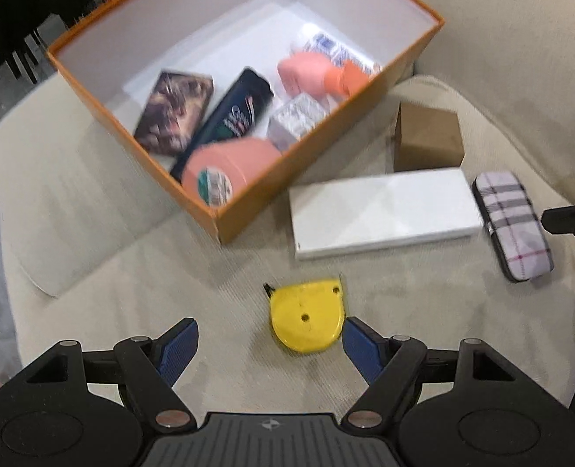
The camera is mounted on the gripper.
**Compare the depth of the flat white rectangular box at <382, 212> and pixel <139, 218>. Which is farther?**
pixel <139, 218>

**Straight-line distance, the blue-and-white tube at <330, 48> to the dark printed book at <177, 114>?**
about 16.6 centimeters

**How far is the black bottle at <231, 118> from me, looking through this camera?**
about 26.0 centimeters

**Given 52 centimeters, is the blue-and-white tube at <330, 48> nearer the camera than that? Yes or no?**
yes

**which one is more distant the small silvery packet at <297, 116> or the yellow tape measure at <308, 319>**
the small silvery packet

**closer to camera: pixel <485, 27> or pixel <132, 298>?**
pixel <132, 298>

